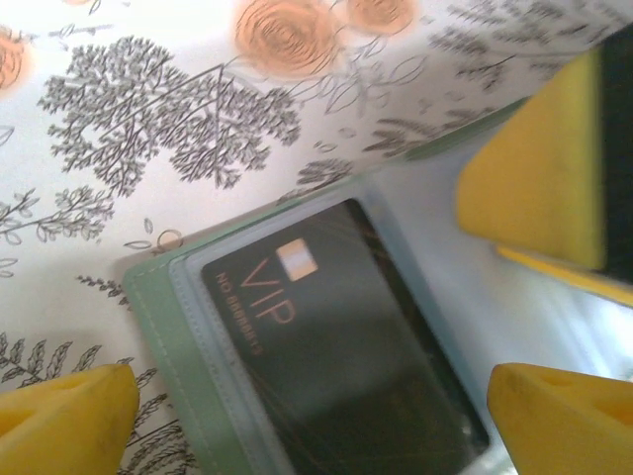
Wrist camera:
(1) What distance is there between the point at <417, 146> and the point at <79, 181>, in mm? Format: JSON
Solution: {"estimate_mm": 115}
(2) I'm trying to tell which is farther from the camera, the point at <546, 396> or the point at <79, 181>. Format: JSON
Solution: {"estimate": "point at <79, 181>"}
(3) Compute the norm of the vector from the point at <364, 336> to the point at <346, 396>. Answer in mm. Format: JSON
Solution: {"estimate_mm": 17}
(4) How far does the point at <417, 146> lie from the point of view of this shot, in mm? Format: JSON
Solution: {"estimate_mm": 141}
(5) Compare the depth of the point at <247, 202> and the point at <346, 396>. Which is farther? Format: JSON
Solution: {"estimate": "point at <247, 202>"}
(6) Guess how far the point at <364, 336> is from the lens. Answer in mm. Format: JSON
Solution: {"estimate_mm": 112}
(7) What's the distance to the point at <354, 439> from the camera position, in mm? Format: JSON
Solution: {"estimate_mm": 104}
